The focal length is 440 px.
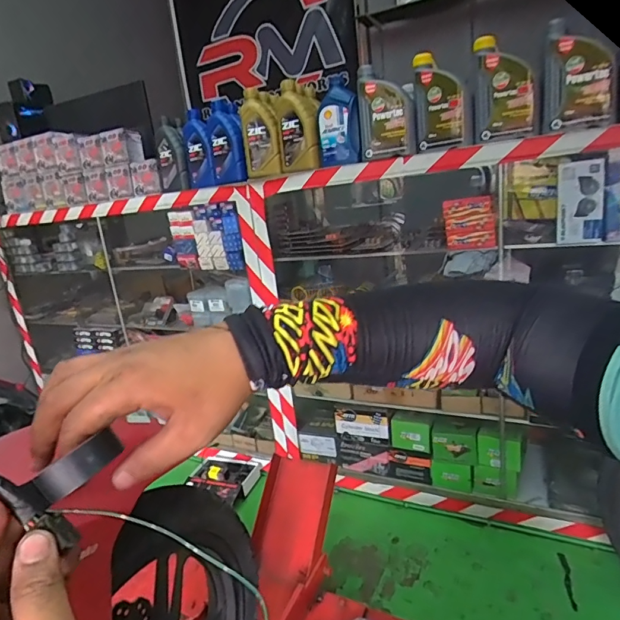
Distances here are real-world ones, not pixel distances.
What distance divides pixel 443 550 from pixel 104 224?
1636 millimetres

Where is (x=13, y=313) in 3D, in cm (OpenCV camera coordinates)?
(-137.9, 1.5, 202.8)

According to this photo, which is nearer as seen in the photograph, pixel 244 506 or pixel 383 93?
pixel 383 93

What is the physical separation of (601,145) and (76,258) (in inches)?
72.08

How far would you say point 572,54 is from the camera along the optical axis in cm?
93.8

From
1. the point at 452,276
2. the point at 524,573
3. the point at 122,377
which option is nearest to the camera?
the point at 122,377

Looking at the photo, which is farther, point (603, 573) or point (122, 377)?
point (603, 573)

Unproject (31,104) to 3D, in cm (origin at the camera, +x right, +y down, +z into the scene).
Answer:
(-128.3, -94.7, 200.6)

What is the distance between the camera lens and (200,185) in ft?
4.575

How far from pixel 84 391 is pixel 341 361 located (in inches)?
7.09

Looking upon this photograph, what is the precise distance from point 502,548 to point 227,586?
0.821m

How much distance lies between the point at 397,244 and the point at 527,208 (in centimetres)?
125.9

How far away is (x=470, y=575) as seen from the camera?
1105mm

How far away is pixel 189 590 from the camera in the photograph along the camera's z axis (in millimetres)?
938

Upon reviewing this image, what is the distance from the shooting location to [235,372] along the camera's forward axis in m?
0.305

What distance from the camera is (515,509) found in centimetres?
123.8

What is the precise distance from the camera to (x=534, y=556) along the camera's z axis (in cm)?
114.0

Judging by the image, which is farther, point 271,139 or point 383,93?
point 271,139

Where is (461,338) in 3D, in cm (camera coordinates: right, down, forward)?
(11.9, 2.2, 34.4)

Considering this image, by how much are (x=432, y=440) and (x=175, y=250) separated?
1.057 meters

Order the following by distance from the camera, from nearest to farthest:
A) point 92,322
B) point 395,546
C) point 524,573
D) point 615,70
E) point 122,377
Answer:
point 122,377
point 615,70
point 524,573
point 395,546
point 92,322

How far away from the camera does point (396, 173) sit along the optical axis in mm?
1118

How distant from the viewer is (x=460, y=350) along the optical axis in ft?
1.130
